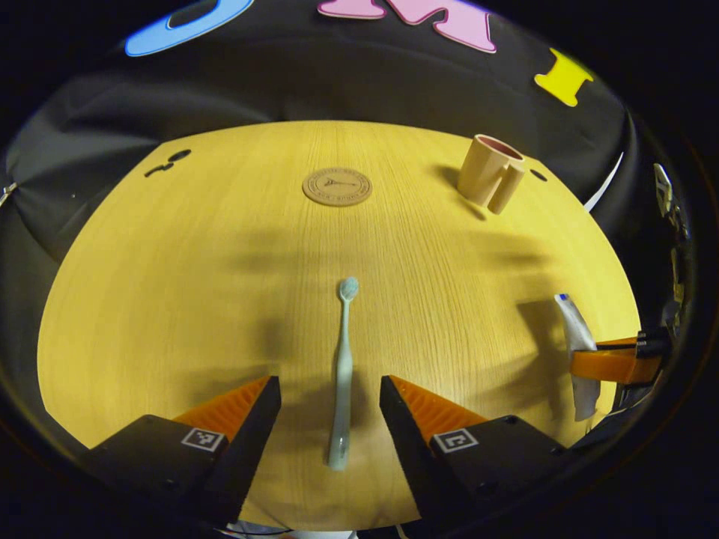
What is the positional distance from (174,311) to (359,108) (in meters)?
0.538

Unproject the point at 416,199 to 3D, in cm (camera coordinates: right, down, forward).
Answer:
(7.4, -10.0, 28.7)

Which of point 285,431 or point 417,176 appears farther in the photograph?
point 417,176

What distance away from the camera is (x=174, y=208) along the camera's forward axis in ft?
0.771

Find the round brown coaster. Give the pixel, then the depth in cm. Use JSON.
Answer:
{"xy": [336, 186], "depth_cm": 28.4}

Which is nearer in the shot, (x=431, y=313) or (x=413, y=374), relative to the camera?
(x=413, y=374)

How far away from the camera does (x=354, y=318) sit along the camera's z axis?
0.181 meters

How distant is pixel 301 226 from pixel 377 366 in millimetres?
166

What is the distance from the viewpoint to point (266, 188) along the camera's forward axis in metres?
0.271

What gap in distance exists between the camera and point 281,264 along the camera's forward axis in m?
0.204

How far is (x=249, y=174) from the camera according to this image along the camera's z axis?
11.36 inches

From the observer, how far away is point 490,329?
7.40 inches

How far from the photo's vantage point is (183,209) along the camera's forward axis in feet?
0.773

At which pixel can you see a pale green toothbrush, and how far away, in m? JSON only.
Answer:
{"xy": [342, 374], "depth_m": 0.151}

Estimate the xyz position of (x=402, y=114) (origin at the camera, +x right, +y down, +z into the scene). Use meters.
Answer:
(0.110, -0.399, 0.434)

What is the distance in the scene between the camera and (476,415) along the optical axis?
0.280 feet

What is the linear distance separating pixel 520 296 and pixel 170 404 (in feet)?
1.118

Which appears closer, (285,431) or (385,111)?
(285,431)

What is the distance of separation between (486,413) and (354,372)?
4.69 inches
